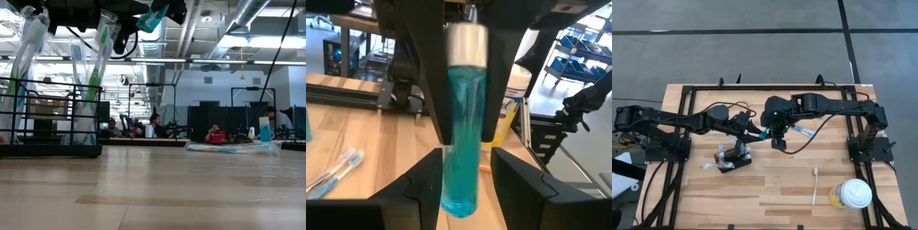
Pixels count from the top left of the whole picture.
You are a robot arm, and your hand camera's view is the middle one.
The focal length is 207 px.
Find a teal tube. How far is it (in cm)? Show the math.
Location: (461, 160)
Edge pixels: (461, 217), (467, 23)
Apparent span = √((467 − 461)² + (217 − 23)²) = 194 px
Physical span ≈ 9.3 cm
Depth = focal length × physical span ÷ apparent span = 207 × 9.3 ÷ 194 = 9.9 cm
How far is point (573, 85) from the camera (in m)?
4.521
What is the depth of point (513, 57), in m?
0.105
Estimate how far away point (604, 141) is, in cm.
280.5
